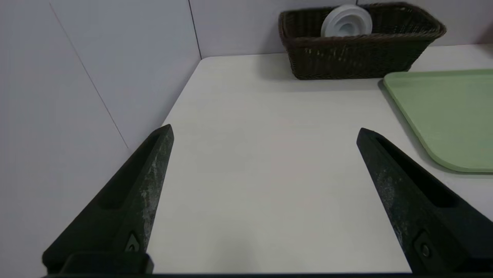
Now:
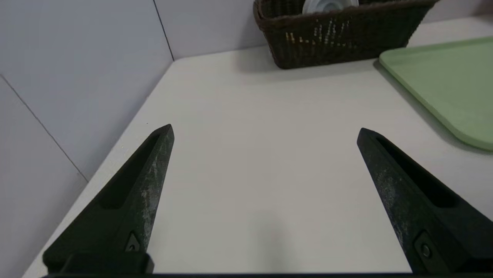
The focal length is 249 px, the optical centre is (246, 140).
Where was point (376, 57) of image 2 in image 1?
[381, 77]
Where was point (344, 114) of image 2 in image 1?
[346, 128]
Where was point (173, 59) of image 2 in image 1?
[201, 57]
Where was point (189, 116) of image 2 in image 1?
[217, 114]
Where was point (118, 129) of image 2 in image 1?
[157, 120]
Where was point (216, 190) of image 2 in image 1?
[240, 179]
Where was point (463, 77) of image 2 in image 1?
[449, 106]
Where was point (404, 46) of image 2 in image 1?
[406, 70]
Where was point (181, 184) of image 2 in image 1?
[212, 172]
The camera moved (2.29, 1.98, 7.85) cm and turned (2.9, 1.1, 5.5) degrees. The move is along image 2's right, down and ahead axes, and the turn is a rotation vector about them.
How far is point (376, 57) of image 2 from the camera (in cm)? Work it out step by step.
Match in image 1: (381, 77)
Lens distortion: small
Without the rotation = (381, 77) rotated by (-2.9, -1.1, -5.5) degrees = (367, 79)
Shift in y = 79 - 57 = 22 px
Pixels from centre = 79 - 140 = -61 px
Depth = (focal length * move down - pixels from centre * move ahead) / shift = (249 * 1.98 - (-61) * 7.85) / 22 = (493.02 - (-478.85)) / 22 = 971.87 / 22 = 44.2 cm
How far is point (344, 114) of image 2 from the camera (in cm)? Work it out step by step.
Match in image 1: (346, 128)
Lens distortion: small
Without the rotation = (346, 128) rotated by (-2.9, -1.1, -5.5) degrees = (339, 131)
Shift in y = 131 - 114 = 17 px
Pixels from centre = 131 - 140 = -9 px
Depth = (focal length * move down - pixels from centre * move ahead) / shift = (249 * 1.98 - (-9) * 7.85) / 17 = (493.02 - (-70.65)) / 17 = 563.67 / 17 = 33.2 cm
